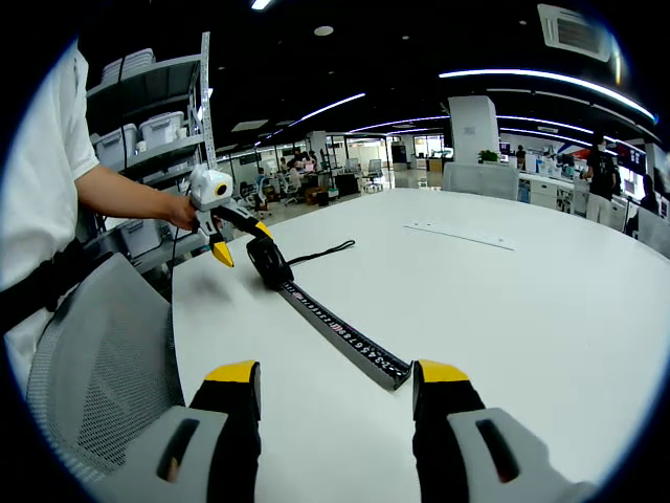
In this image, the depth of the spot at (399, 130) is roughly 507 centimetres.
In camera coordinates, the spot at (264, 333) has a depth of 27 centimetres.
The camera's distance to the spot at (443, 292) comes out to 29 centimetres.
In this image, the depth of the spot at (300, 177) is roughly 510 centimetres.
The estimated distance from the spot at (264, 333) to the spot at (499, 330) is 30 centimetres.
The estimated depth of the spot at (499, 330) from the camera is 20 centimetres.
